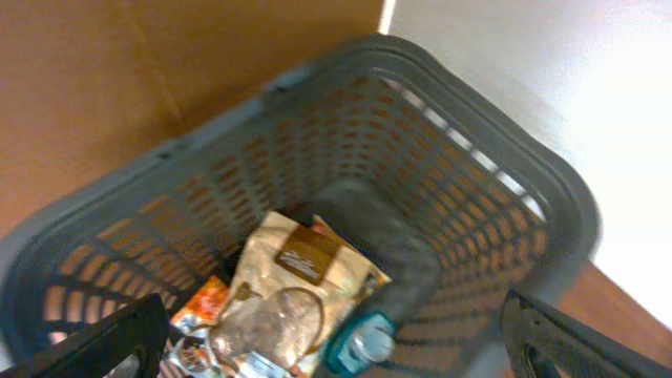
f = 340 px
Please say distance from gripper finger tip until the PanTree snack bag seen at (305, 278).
~0.343m

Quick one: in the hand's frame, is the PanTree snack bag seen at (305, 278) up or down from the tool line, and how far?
0.216m down

